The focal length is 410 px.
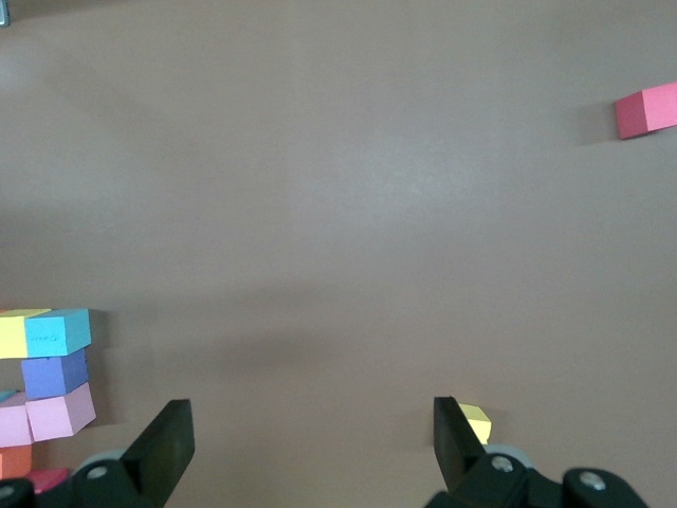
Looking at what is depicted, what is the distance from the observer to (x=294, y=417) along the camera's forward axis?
2.202 ft

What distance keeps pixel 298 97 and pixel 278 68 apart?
0.179 feet

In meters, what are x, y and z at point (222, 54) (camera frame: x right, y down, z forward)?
(-0.182, -0.310, 0.627)

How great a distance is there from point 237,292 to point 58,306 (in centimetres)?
29.3

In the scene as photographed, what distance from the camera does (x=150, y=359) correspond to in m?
0.664

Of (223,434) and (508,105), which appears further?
(223,434)

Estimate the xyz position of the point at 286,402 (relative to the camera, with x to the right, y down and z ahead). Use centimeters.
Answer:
(-9.0, 24.1, 66.9)

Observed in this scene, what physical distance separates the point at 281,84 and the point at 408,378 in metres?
0.508

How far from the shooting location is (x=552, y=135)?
635mm

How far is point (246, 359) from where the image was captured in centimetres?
66.4

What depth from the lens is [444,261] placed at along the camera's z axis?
0.651 m

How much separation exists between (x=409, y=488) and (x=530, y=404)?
244mm

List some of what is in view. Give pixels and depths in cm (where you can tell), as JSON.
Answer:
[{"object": "loose yellow cube", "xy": [475, 424]}, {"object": "light blue block", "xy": [56, 330], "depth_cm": 59.6}, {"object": "red cube", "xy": [646, 110], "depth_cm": 57.8}]

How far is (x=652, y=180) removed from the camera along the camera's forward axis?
2.099 ft

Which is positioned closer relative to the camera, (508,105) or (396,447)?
(508,105)

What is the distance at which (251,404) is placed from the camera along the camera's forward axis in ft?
2.197

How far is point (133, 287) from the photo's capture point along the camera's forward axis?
65.5cm
